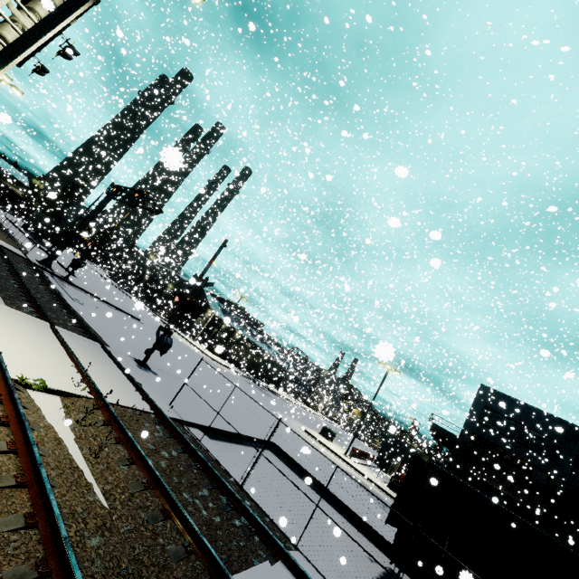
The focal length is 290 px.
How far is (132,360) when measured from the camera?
43.5 ft

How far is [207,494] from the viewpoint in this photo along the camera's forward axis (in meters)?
6.63

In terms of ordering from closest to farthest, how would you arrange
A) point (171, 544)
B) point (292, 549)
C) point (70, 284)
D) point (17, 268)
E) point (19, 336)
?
point (171, 544) < point (292, 549) < point (19, 336) < point (17, 268) < point (70, 284)

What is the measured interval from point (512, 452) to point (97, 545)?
129 feet

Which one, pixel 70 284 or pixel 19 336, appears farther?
pixel 70 284

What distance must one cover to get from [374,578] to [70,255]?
71723mm

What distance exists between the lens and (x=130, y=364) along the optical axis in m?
12.5

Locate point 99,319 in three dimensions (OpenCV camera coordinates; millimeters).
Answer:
(-12190, 1940, 18531)

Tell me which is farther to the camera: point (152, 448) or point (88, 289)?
point (88, 289)

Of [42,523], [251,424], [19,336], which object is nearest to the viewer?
[42,523]

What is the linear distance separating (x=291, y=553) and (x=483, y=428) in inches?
1378

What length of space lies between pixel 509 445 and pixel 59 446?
131ft

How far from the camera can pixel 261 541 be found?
6.16 m

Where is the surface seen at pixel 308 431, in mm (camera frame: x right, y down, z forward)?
(1982, 14427, 29500)

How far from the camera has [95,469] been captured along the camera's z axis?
5316 millimetres

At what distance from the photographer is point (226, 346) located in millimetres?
52625

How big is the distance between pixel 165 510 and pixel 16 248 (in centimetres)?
2739

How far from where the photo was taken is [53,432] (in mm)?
5559

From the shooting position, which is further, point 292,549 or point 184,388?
point 184,388

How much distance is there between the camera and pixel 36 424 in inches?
212

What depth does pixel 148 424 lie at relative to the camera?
820cm

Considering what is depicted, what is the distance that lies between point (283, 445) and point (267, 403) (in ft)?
53.3

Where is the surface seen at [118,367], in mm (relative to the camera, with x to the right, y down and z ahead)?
(-6533, 2982, 11031)
